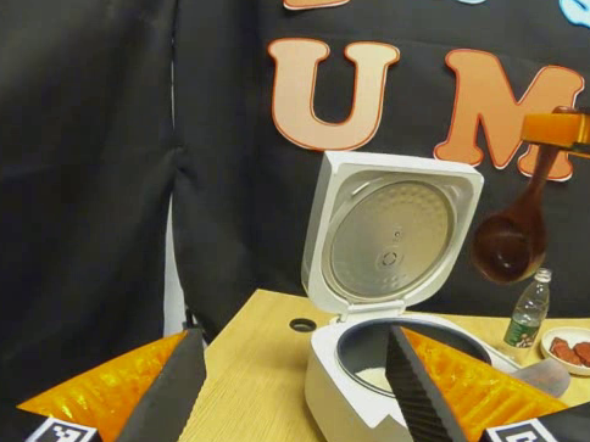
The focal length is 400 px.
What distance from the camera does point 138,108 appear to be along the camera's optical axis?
2.768 ft

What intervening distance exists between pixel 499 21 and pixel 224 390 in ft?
3.40

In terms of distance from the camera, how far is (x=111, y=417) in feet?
0.29

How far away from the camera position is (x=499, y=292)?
0.89 metres

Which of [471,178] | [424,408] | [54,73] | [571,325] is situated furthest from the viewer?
[571,325]

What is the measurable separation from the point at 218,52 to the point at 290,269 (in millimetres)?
688

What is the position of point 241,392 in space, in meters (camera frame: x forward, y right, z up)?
(0.555, -0.082, -0.308)

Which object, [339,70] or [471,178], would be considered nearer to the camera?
[471,178]

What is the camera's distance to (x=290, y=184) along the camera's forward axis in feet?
3.21

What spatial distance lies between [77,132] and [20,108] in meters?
0.16

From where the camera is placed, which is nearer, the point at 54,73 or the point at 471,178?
the point at 471,178

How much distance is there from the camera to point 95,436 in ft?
0.24

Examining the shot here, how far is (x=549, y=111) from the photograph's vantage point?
739mm

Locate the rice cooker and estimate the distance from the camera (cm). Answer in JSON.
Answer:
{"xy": [373, 418], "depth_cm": 33.6}

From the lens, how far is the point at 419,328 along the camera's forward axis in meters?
0.53

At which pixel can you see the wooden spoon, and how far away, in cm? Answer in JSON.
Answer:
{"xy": [515, 235], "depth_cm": 35.4}

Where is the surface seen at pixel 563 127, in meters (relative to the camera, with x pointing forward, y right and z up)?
(0.242, 0.209, 0.076)

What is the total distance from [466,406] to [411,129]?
83.5cm

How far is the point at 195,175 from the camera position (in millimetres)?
1035
